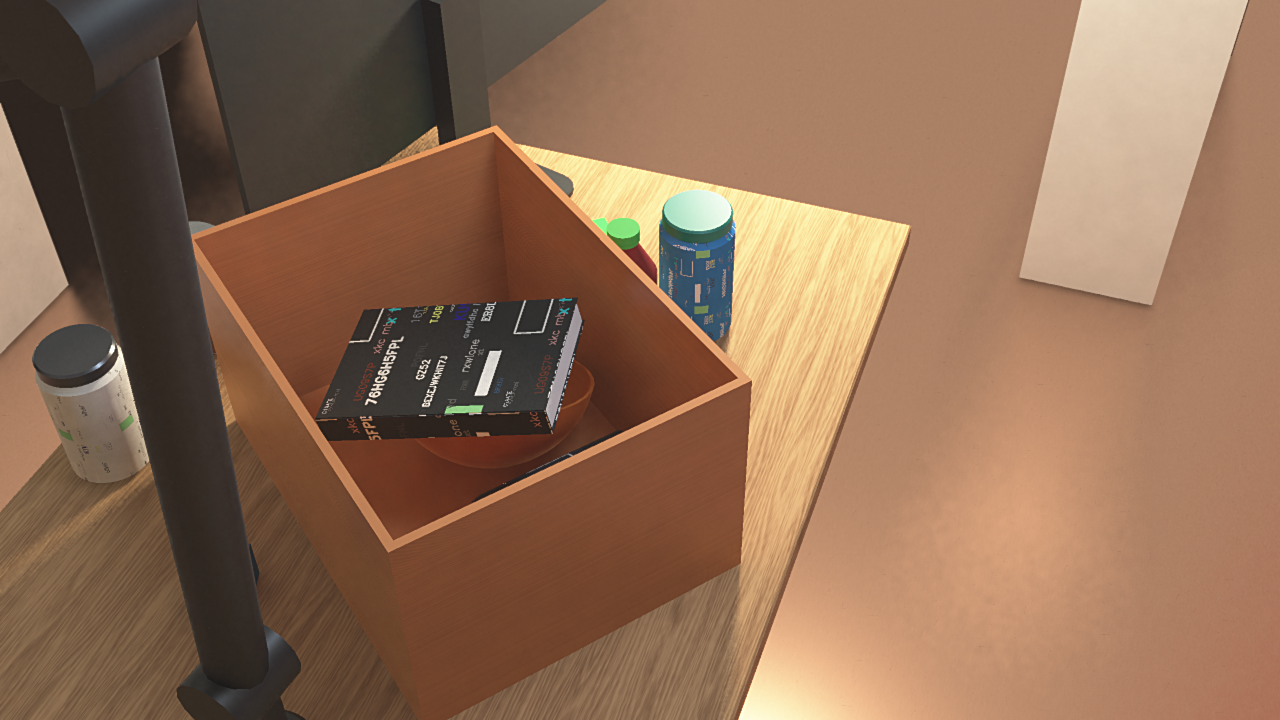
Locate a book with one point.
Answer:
(453,371)

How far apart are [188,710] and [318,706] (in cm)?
15.1

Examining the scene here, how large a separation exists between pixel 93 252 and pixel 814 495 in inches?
78.70

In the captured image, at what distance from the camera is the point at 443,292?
139.7 cm

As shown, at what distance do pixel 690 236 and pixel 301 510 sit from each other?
0.427 m

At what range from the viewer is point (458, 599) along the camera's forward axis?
40.70 inches

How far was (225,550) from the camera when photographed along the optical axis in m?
0.859

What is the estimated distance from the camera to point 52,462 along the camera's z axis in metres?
1.319

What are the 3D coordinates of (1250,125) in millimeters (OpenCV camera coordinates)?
(1320, -507, 3099)

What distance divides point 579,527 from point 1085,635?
4.355 feet

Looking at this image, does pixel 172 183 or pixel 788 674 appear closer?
pixel 172 183

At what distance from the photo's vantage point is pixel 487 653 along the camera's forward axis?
1.095 m

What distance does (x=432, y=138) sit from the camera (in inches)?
66.37

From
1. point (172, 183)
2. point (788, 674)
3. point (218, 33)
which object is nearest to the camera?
point (172, 183)

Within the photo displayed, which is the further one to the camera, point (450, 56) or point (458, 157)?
point (450, 56)

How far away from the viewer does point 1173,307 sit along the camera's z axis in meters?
2.676

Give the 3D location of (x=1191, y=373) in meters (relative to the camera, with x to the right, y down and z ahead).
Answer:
(0.980, 0.024, 2.549)

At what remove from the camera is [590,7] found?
1631mm
